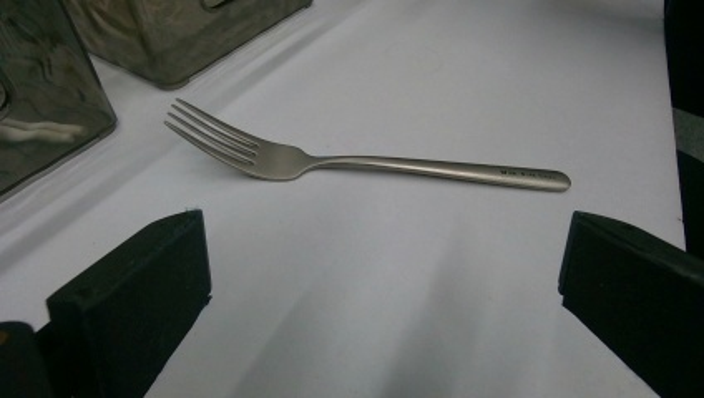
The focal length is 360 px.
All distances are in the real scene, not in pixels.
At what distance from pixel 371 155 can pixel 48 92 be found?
140 mm

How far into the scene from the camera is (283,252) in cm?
14.6

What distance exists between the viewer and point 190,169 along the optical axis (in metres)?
0.168

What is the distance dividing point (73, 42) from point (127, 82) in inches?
2.36

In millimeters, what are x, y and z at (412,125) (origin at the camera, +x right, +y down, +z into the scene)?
(34, -42, 206)

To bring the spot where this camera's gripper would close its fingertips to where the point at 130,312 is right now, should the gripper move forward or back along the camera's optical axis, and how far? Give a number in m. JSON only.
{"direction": "back", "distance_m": 0.053}

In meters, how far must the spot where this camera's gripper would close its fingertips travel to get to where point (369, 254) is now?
0.040

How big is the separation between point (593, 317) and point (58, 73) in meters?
0.198

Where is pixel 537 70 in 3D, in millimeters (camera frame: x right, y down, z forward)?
(133, -93, 259)

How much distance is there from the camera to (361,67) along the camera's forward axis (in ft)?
0.780

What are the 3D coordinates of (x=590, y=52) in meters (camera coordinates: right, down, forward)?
(0.189, -0.117, 0.283)

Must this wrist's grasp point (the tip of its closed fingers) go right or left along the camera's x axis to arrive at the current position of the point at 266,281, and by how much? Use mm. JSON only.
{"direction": "left", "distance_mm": 43}

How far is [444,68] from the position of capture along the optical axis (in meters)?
0.248

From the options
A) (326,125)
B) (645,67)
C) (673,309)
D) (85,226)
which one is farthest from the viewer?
(645,67)

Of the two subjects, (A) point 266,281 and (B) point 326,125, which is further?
(B) point 326,125

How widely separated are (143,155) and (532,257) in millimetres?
185

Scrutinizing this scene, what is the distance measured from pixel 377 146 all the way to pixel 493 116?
0.081 meters

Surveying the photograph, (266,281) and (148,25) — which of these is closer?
(266,281)

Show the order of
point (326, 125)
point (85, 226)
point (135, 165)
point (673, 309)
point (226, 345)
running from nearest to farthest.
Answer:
point (673, 309) < point (226, 345) < point (85, 226) < point (135, 165) < point (326, 125)

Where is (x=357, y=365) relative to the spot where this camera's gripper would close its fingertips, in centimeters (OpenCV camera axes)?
(-0.8, 4.9, 0.9)

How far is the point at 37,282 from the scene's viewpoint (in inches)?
5.05

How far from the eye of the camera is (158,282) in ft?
0.220

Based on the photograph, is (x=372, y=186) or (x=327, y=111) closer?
(x=372, y=186)

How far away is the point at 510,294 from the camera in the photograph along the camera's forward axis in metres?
0.145

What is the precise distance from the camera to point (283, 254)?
0.479 ft

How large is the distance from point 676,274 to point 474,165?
0.427 feet

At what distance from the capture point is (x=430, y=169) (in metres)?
0.181
